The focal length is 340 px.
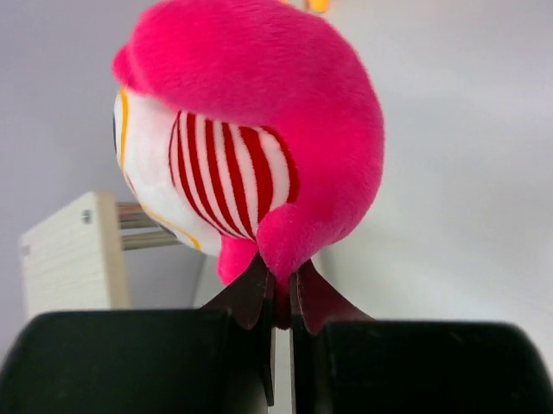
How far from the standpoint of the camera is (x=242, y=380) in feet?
0.165

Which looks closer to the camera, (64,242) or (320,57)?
(320,57)

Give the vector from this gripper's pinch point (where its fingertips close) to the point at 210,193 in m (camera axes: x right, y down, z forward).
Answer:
(-0.027, -0.024, -0.022)

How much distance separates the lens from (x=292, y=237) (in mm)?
104

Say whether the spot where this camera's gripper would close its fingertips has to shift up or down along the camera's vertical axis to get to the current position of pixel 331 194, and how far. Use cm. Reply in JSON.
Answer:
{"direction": "up", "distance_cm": 2.3}

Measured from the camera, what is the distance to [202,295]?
2.379 ft

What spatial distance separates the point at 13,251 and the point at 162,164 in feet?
1.548

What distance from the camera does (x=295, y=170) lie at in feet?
0.348

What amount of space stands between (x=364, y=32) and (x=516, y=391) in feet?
1.781

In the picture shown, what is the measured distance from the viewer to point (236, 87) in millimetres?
91

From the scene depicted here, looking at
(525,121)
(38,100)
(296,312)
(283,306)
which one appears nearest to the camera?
(296,312)

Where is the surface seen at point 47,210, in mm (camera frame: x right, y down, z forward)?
(-332, 4, 474)

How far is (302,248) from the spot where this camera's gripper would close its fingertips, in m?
0.044

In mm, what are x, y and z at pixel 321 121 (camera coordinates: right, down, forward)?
(13, -27, 105)

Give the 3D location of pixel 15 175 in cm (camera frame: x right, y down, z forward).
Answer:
(-34.3, -4.1, 43.1)

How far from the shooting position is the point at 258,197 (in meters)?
0.116

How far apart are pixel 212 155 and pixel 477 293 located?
0.407m

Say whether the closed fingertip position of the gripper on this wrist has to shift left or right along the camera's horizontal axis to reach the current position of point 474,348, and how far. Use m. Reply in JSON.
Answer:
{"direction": "right", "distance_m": 0.017}

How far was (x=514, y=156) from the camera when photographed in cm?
37.9

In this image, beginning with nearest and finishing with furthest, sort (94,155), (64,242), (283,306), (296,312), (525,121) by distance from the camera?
(296,312) < (283,306) < (64,242) < (525,121) < (94,155)

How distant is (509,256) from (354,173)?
0.368 m

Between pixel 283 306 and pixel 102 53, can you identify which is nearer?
pixel 283 306

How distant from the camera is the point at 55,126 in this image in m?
0.445

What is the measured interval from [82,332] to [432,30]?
1.678 feet

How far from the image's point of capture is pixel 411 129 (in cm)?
44.9

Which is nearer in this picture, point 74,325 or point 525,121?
point 74,325
